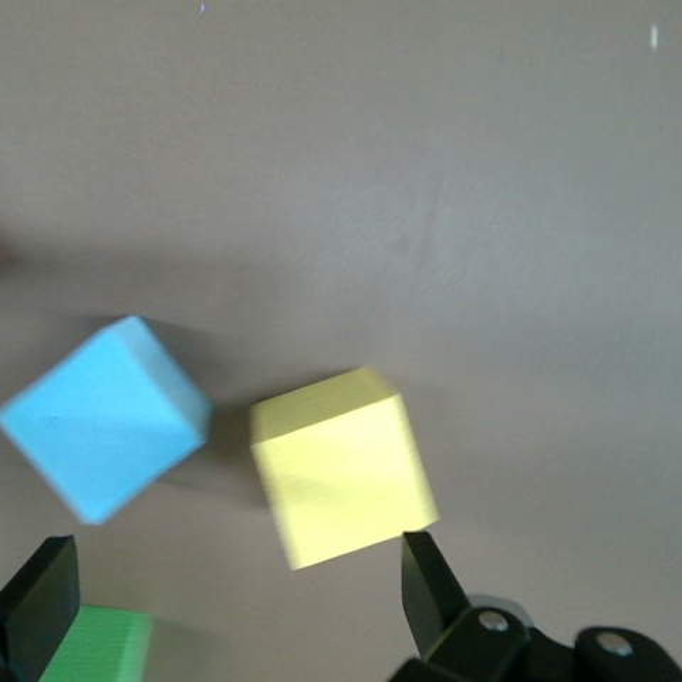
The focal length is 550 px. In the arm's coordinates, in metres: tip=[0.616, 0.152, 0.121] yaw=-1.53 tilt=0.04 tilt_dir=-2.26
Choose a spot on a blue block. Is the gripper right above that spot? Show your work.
Blue block: pixel (104, 415)
Where the gripper would land: (245, 423)
Gap right in the picture: about -0.056 m
Gap up in the picture: about 0.022 m
Picture right, in the arm's axes = (cos(yaw), sin(yaw)) = (cos(-1.53), sin(-1.53)) = (0.041, -0.999)
Picture up, in the arm's axes = (-sin(yaw), cos(yaw)) = (0.999, 0.041)
Move = gap right * picture right + gap up * picture up = -0.056 * (0.041, -0.999) + 0.022 * (0.999, 0.041) = (0.020, 0.057) m
Goal = tip + move = (0.616, 0.152) + (0.020, 0.057) = (0.636, 0.209) m
Distance to move = sqrt(0.020^2 + 0.057^2) = 0.060 m
Lined up (within 0.02 m)? 0.060 >= 0.02, so no
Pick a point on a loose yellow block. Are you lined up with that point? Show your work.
Loose yellow block: pixel (344, 466)
Where the gripper would land: (245, 423)
Gap right in the picture: about 0.042 m
Gap up in the picture: about -0.002 m
Picture right, in the arm's axes = (cos(yaw), sin(yaw)) = (cos(-1.53), sin(-1.53)) = (0.041, -0.999)
Picture up, in the arm's axes = (-sin(yaw), cos(yaw)) = (0.999, 0.041)
Move = gap right * picture right + gap up * picture up = 0.042 * (0.041, -0.999) + (-0.002) * (0.999, 0.041) = (0.000, -0.042) m
Goal = tip + move = (0.616, 0.152) + (0.000, -0.042) = (0.616, 0.110) m
Distance to move = sqrt(0.000^2 + (-0.042)^2) = 0.042 m
Lined up (within 0.02 m)? 0.042 >= 0.02, so no
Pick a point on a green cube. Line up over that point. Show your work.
Green cube: pixel (95, 644)
Where the gripper would land: (245, 423)
Gap right in the picture: about -0.077 m
Gap up in the picture: about -0.105 m
Picture right, in the arm's axes = (cos(yaw), sin(yaw)) = (cos(-1.53), sin(-1.53)) = (0.041, -0.999)
Picture up, in the arm's axes = (-sin(yaw), cos(yaw)) = (0.999, 0.041)
Move = gap right * picture right + gap up * picture up = -0.077 * (0.041, -0.999) + (-0.105) * (0.999, 0.041) = (-0.108, 0.073) m
Goal = tip + move = (0.616, 0.152) + (-0.108, 0.073) = (0.508, 0.225) m
Distance to move = sqrt((-0.108)^2 + 0.073^2) = 0.130 m
Already lined up (within 0.02 m)? 0.130 >= 0.02, so no
